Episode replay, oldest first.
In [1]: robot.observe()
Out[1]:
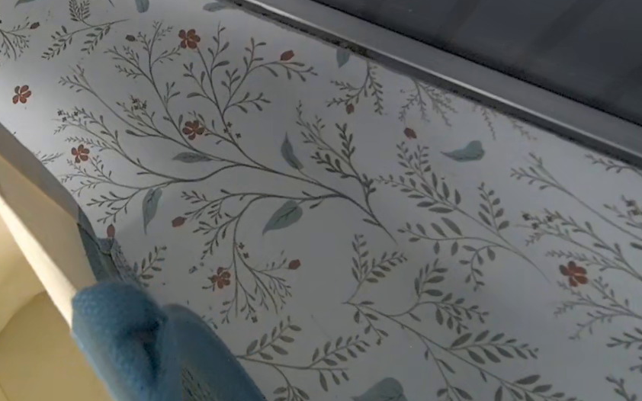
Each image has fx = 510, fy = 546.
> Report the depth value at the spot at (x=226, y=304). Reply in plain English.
Maybe 14.0 inches.
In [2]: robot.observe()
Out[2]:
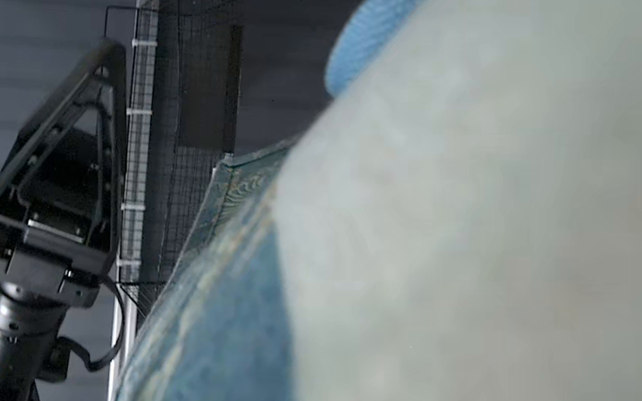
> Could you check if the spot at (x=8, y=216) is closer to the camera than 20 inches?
yes
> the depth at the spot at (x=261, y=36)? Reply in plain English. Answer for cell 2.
Roughly 28.7 inches.
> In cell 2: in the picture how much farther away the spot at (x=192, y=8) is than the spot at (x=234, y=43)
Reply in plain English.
About 4.1 inches further away.
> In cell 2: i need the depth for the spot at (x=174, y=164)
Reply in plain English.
Close to 27.3 inches.
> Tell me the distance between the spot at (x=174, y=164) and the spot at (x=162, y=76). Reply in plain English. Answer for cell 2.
About 4.6 inches.
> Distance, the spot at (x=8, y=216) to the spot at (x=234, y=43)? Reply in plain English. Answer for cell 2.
Roughly 16.1 inches.
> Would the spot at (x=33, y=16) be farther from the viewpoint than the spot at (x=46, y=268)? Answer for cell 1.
yes
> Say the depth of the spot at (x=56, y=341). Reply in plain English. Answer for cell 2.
It's 11.8 inches away.
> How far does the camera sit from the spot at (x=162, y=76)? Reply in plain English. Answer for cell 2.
Roughly 26.6 inches from the viewpoint.
